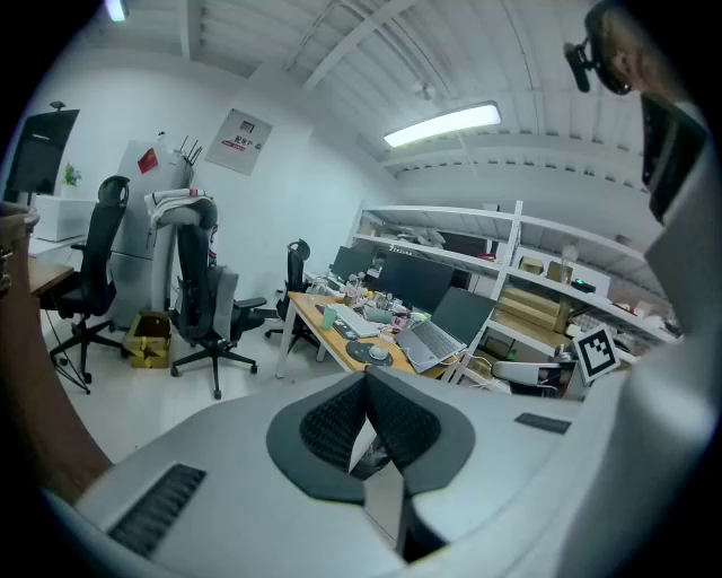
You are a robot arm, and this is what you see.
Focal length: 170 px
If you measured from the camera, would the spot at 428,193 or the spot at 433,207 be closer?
The spot at 433,207.
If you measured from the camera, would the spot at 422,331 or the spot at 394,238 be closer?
The spot at 422,331.
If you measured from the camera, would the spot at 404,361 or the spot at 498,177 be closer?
The spot at 404,361.
